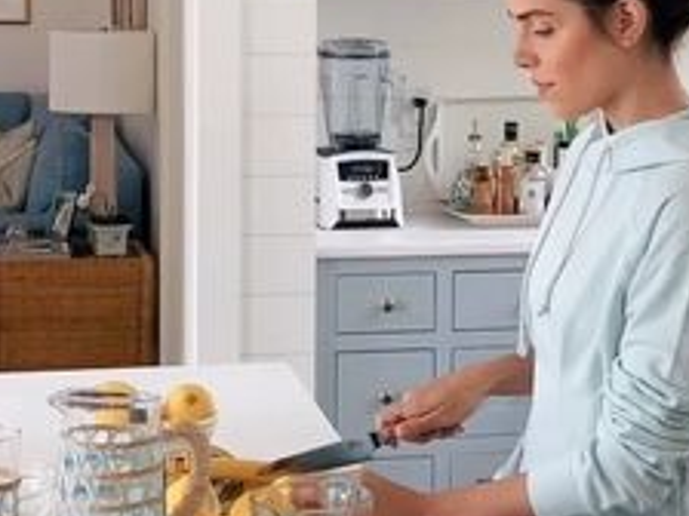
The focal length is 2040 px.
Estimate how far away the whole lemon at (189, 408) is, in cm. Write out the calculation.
Endpoints: (161, 406), (217, 406)
True size ~ 5.7 cm
Apparent size = 217 - 161 = 56 px
Distance = focal length * true size / apparent size = 2040 * 5.7 / 56 = 207.6 cm
